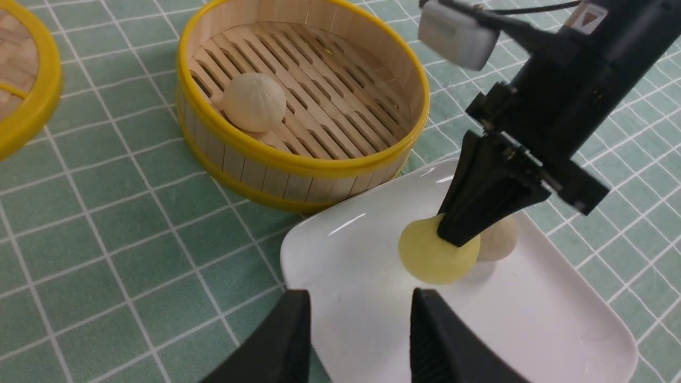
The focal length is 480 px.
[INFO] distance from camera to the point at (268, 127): 40 centimeters
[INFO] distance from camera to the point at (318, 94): 46 centimeters
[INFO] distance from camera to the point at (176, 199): 39 centimeters
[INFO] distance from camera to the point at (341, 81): 49 centimeters
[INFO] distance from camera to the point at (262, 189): 39 centimeters
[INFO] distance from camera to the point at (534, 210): 48 centimeters
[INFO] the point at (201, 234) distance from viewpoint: 37 centimeters
